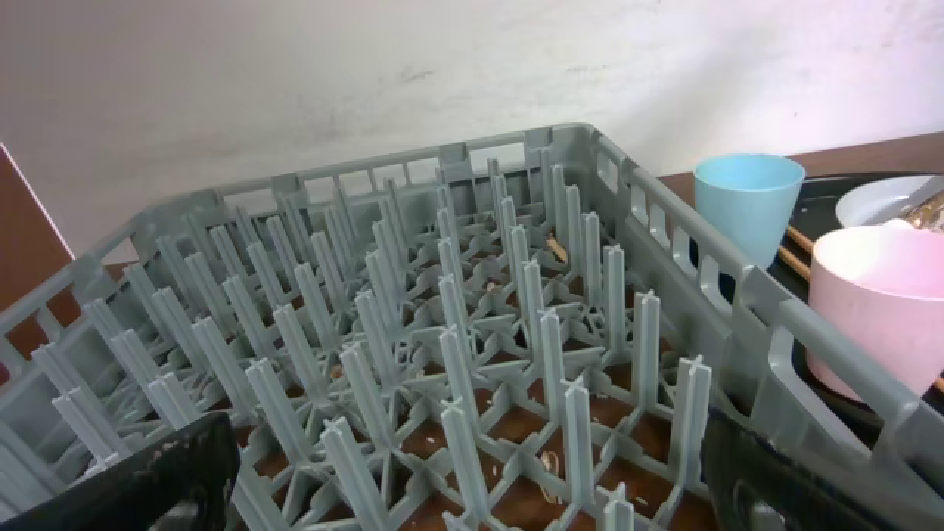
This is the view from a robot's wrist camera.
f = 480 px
Q1. To get my fingers lined up with the pinkish cup near (896, 257), which way and how far do I move sideways?
[a] 24.5 centimeters left
[b] 24.5 centimeters right
A1. [b] 24.5 centimeters right

Q2. Which way should the end effector shift to line up with the blue cup near (748, 211), left or right?
[a] left
[b] right
A2. [b] right

Q3. Along the approach vector, what's the offset from the TCP to the pinkish cup near (896, 257)?
[a] 17.9 centimeters
[b] 72.7 centimeters
[c] 36.1 centimeters
[d] 146.3 centimeters
A3. [a] 17.9 centimeters

Q4. The blue cup near (748, 211) — depth?
[a] 7.9 centimeters
[b] 36.2 centimeters
[c] 16.9 centimeters
A4. [b] 36.2 centimeters

